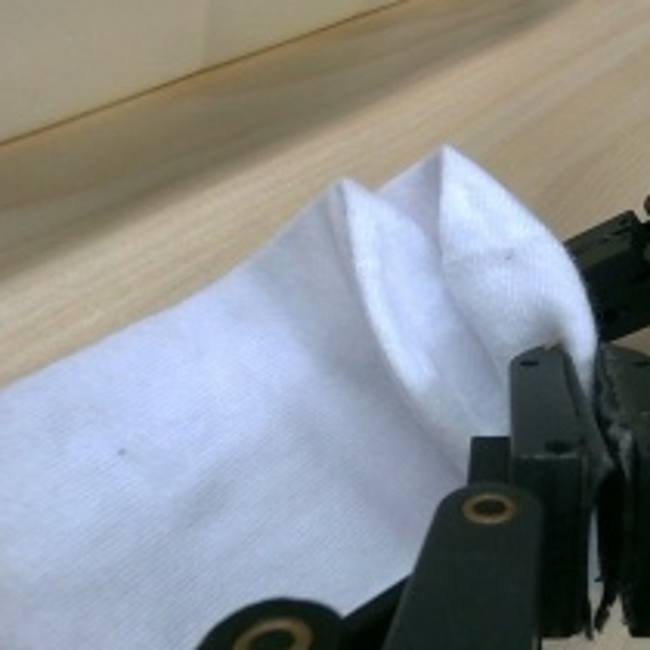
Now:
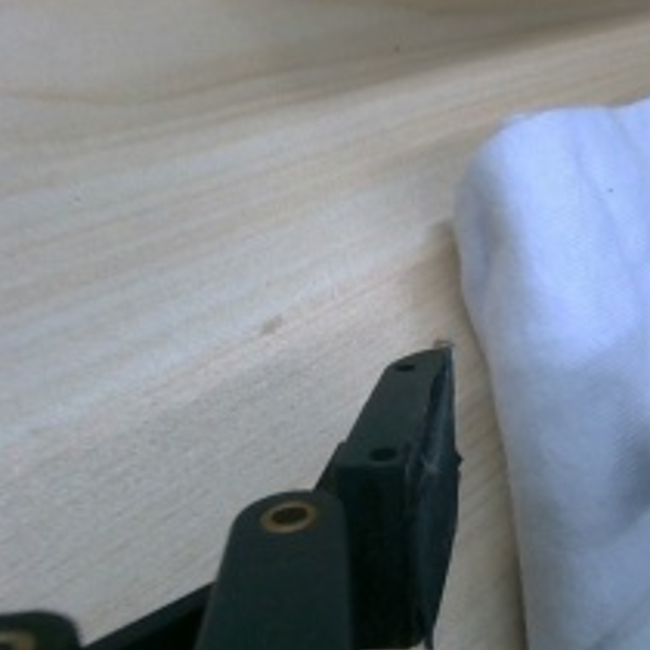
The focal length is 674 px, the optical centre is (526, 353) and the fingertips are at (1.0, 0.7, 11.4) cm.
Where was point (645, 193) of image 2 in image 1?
[199, 423]
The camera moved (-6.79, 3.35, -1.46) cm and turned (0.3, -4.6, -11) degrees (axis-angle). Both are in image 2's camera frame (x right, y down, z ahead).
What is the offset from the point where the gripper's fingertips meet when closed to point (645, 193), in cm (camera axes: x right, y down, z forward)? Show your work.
Match in image 1: (199, 423)
Lens distortion: small
Without the rotation = (199, 423) rotated by (-0.3, 4.6, 11) degrees = (256, 368)
Disparity in x = 256 - 645 = -389 px
Pixels from centre = 256 - 526 = -270 px
Depth = (focal length · move right - pixels from centre · move ahead) / disparity = (674 · (-6.79) - (-270) · (-1.46)) / (-389) = (-4576.46 - 394.2) / (-389) = -4970.66 / (-389) = 12.8 cm
Right of the camera = (x - centre x) · depth / focal length = (645 - 526) · 12.8 / 674 = 2.3 cm
Down from the camera = (y - centre y) · depth / focal length = (193 - 353) · 12.8 / 674 = -3.0 cm
From the fingertips = (right, down, depth) - fingertips = (2.3, -3.0, 12.8) - (1.0, 0.7, 11.4) = (1.3, -3.7, 1.4) cm
Between the fingers? no
